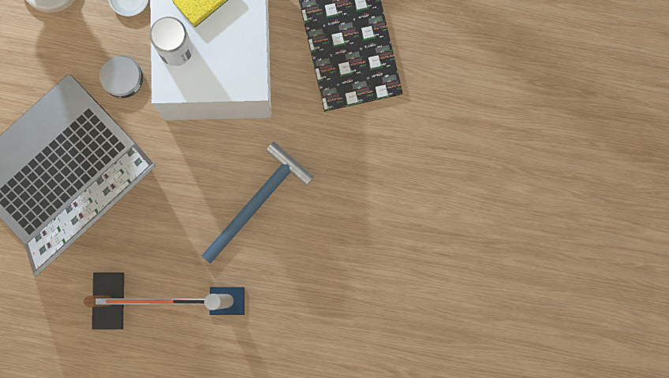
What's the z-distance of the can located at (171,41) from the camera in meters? 1.96 m
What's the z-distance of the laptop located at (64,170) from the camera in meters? 2.24 m
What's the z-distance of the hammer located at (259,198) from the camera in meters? 2.23 m
